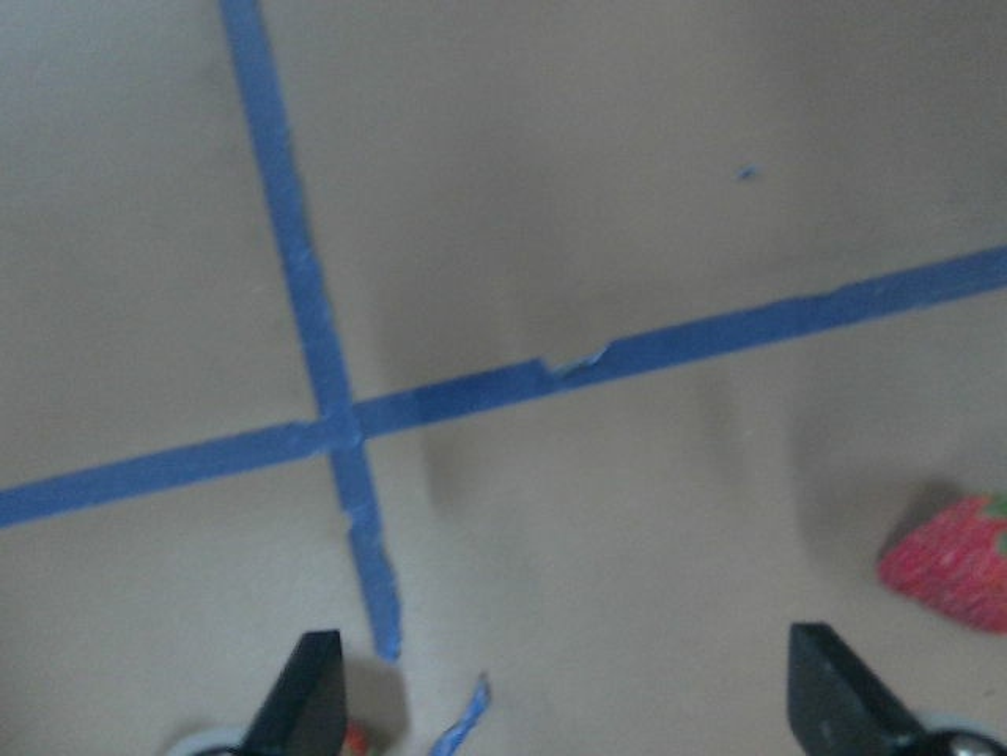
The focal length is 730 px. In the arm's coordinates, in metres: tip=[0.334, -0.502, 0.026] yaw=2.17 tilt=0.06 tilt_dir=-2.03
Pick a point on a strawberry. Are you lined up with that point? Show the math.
Strawberry: at (949, 566)
Spot straight below the gripper: (557, 596)
Offset right in the image ≈ 0.089 m
Offset up in the image ≈ 0.013 m
Image right, in the arm's axes = (cos(yaw), sin(yaw)) = (cos(2.17), sin(2.17)) = (-0.564, 0.826)
Image up, in the arm's axes = (-sin(yaw), cos(yaw)) = (-0.826, -0.564)
Move = offset right * image right + offset up * image up = 0.089 * (-0.564, 0.826) + 0.013 * (-0.826, -0.564) = (-0.061, 0.066) m
Target = tip + move = (0.334, -0.502) + (-0.061, 0.066) = (0.273, -0.436) m
Length of the move = sqrt((-0.061)^2 + 0.066^2) = 0.090 m
Lined up (within 0.02 m)? 0.090 >= 0.02, so no
